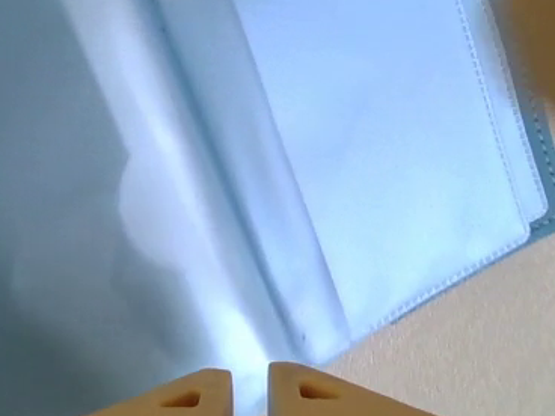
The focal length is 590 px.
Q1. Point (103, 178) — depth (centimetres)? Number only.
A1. 10.5

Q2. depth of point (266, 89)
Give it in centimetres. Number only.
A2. 11.7

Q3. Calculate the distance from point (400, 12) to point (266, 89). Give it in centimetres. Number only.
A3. 3.6

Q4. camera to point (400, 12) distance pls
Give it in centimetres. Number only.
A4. 12.8

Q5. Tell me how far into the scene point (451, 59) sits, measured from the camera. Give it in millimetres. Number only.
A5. 134

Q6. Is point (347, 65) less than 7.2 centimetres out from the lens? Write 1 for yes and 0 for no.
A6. 0

